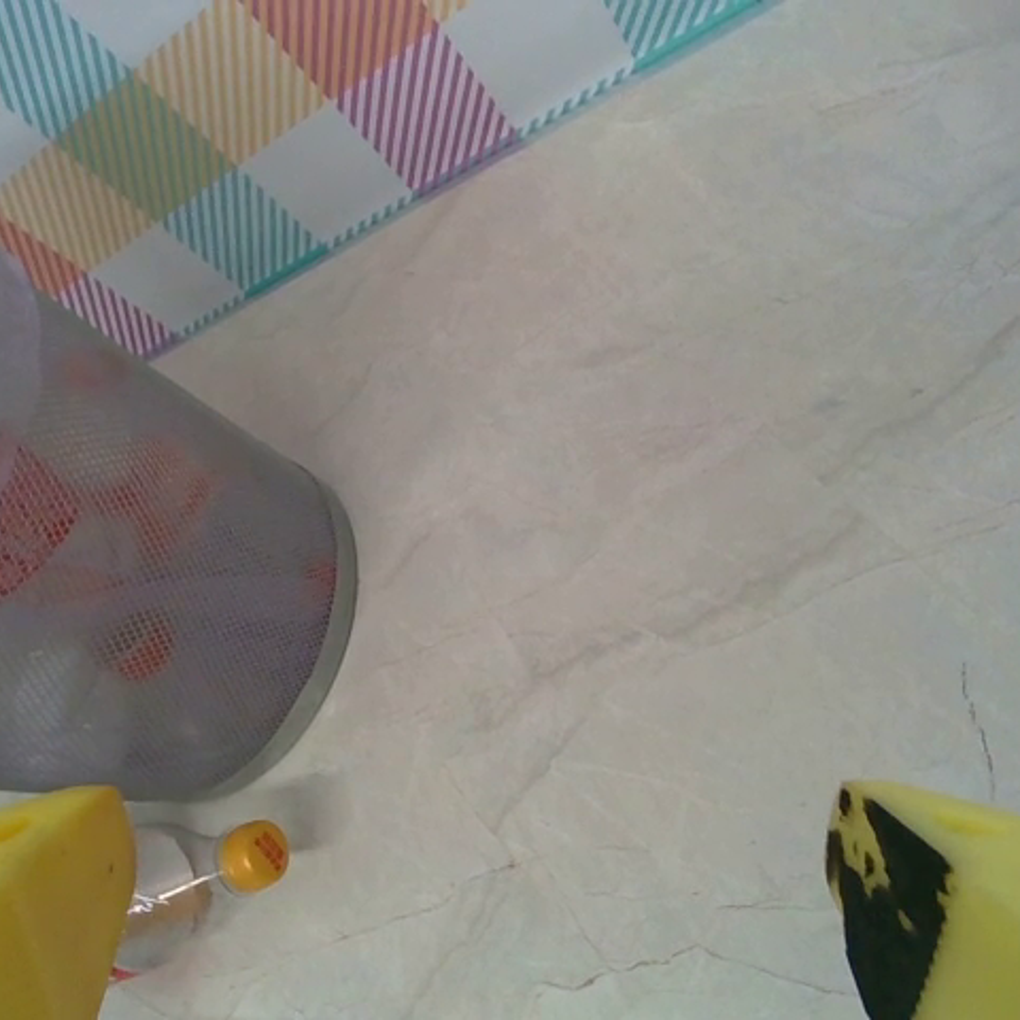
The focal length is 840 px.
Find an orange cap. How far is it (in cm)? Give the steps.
Location: (253, 851)
Endpoints: (253, 821), (253, 891)
Size in pixels = 891 − 821 = 70 px
True size ≈ 3.0 cm
Distance from the camera = focal length × true size / size in pixels = 840 × 3.0 / 70 = 36.0 cm
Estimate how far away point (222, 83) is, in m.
0.529
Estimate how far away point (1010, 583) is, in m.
0.287
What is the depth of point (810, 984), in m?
0.276
